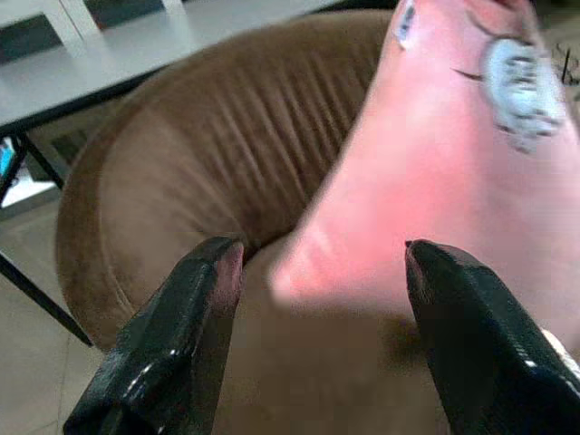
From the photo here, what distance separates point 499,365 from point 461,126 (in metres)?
0.222

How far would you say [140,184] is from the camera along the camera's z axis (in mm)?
562

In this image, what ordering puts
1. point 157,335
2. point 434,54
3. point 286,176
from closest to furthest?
point 157,335, point 434,54, point 286,176

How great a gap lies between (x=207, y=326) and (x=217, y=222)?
0.602 meters

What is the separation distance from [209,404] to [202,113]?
0.619 meters

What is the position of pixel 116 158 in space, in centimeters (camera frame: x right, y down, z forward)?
(-27.0, -9.2, 55.8)

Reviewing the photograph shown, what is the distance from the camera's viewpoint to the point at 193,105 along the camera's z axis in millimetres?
631

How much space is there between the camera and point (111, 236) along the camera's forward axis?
50.7 cm

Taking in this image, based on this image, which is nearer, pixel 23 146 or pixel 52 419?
pixel 52 419

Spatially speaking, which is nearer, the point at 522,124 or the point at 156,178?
the point at 522,124

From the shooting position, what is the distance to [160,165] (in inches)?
23.28

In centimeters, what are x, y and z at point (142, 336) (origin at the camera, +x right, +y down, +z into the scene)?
(-2.6, 2.0, 6.2)

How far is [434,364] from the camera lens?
0.287 feet

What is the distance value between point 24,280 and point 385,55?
1.041 meters

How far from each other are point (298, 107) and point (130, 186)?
0.324 m

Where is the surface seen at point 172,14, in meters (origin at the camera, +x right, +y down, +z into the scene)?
(-0.343, -0.575, 1.033)

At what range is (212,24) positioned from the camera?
85.2 centimetres

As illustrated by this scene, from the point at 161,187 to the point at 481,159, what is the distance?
47.4cm

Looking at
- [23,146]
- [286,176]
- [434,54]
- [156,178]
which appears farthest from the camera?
[23,146]

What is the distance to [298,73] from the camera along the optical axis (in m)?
0.670

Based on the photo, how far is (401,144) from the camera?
257 millimetres

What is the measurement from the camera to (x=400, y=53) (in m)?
0.254

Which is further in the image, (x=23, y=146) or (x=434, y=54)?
(x=23, y=146)
